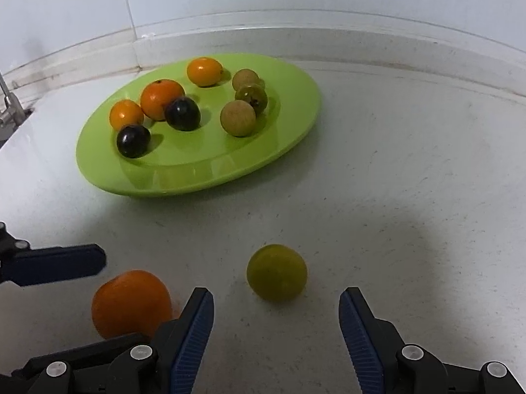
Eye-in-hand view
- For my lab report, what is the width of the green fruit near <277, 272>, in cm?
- About 3.0 cm, judging by the image.
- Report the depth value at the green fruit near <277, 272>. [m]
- Somewhere near 0.138 m.
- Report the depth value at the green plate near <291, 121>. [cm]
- Close to 22.1 cm.
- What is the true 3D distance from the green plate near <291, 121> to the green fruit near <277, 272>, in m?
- I'd say 0.127 m.
